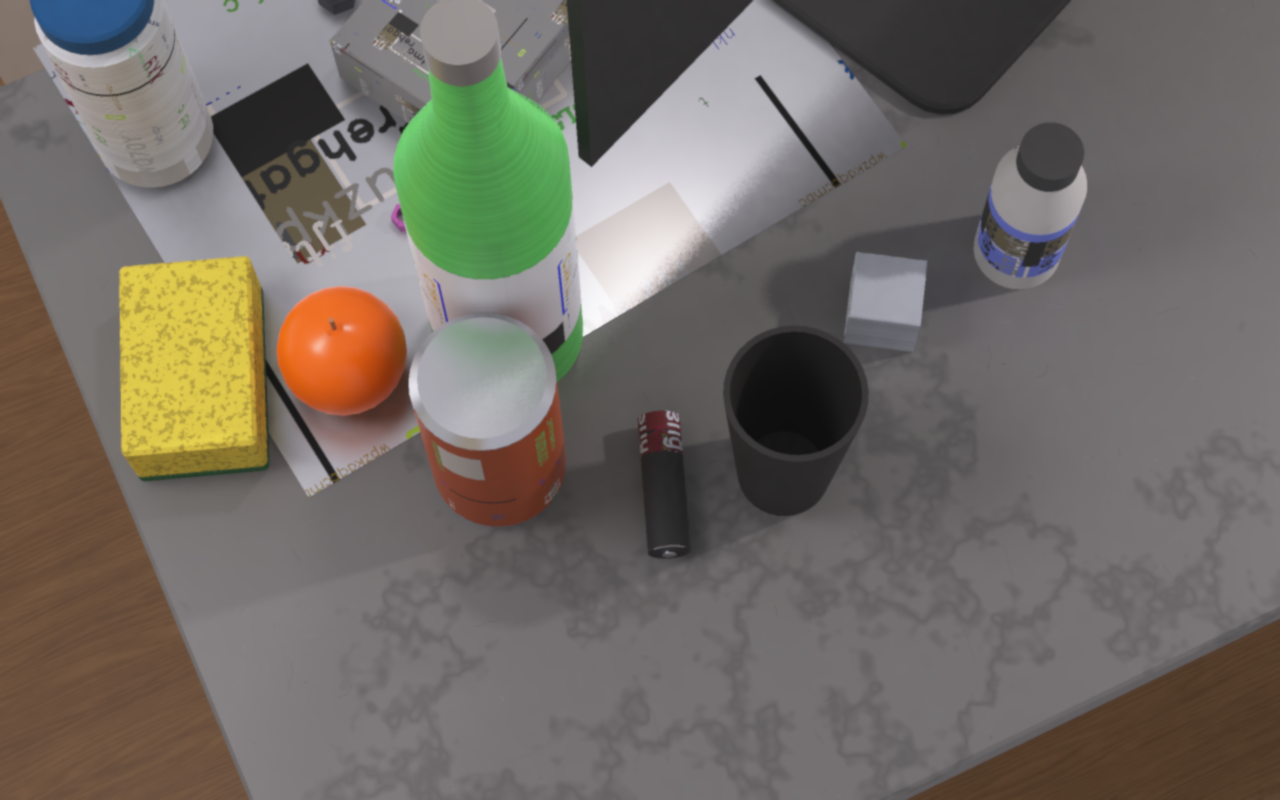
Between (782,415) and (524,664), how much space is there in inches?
6.86

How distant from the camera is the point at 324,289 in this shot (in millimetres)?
1105

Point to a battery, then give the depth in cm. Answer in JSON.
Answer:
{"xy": [664, 485], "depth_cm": 109.6}

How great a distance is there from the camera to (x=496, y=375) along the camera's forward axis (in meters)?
1.009

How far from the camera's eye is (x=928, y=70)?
3.892 ft

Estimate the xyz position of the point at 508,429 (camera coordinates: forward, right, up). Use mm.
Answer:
(1000, -58, -13)

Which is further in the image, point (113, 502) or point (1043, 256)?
point (113, 502)

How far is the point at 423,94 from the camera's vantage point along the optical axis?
1.149 m

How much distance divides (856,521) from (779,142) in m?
0.210

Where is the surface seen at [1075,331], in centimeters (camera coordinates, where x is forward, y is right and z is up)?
(114.5, 22.1, 3.5)

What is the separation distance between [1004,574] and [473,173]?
348mm

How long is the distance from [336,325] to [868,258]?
264mm

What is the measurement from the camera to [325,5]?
120.9cm

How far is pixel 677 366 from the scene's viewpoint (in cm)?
114.0

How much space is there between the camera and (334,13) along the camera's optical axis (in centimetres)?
121.1

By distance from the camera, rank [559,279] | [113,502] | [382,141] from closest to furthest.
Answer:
[559,279] < [382,141] < [113,502]

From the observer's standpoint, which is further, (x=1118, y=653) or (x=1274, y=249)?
(x=1274, y=249)

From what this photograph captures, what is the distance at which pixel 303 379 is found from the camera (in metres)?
1.089

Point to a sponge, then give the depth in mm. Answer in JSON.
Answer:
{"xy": [193, 369], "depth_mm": 1097}
